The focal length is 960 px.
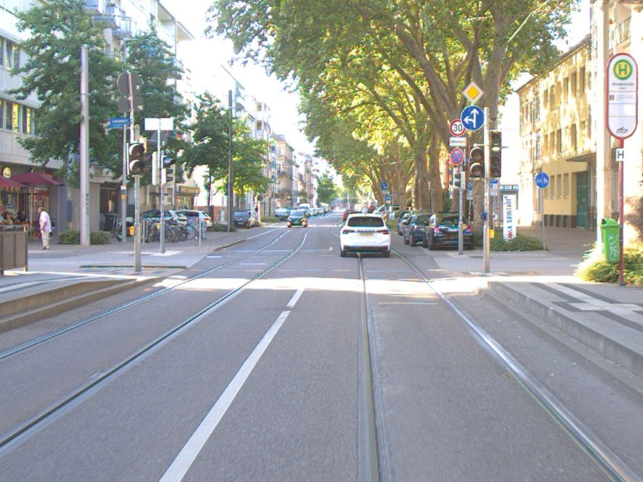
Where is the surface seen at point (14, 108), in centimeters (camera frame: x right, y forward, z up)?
(-1429, 4562, 591)

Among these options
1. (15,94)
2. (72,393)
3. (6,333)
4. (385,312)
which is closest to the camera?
(72,393)

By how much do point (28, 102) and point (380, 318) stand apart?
3688 cm

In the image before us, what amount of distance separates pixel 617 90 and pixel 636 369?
8679 millimetres

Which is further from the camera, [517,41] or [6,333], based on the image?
[517,41]

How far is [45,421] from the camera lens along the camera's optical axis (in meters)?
7.36

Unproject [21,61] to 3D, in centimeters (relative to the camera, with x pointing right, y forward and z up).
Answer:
(-1429, 4648, 817)

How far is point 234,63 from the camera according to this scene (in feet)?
137

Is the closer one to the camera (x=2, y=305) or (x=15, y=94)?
(x=2, y=305)

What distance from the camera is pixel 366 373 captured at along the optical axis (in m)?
9.33

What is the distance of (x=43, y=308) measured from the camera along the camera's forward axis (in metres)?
14.4

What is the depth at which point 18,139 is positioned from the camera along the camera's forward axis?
4270cm

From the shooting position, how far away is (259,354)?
10.4 m

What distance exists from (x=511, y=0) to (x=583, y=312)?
24853 mm

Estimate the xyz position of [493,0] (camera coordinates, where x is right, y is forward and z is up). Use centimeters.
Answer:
(614, 3373, 818)

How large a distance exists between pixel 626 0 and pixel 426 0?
732 inches

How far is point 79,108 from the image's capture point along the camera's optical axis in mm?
40079

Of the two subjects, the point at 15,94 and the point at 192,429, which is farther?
the point at 15,94

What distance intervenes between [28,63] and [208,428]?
43683 mm

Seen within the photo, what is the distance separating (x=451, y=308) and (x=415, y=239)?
27.7 meters

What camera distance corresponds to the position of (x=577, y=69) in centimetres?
6779

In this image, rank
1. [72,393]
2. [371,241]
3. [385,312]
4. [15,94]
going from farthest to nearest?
[15,94] > [371,241] > [385,312] > [72,393]

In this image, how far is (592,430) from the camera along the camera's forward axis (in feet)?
22.4
